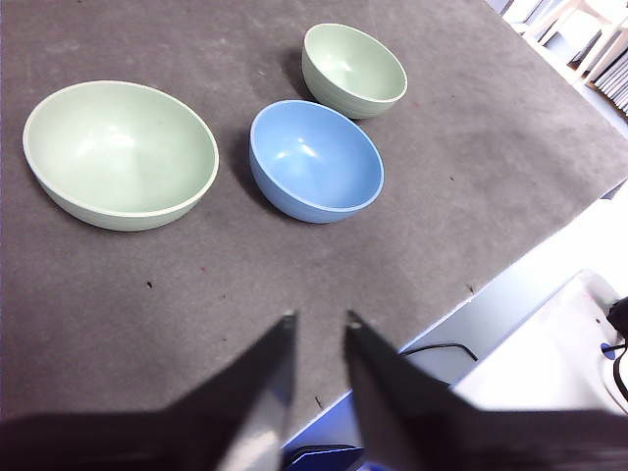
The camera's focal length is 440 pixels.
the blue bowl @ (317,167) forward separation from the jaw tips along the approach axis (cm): 37.1
